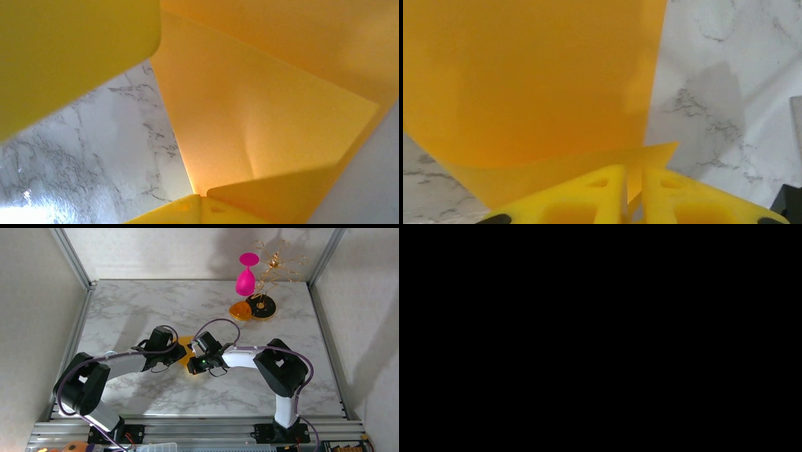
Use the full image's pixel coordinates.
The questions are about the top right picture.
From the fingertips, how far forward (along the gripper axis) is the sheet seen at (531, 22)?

0.037 m

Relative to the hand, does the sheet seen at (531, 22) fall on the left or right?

left

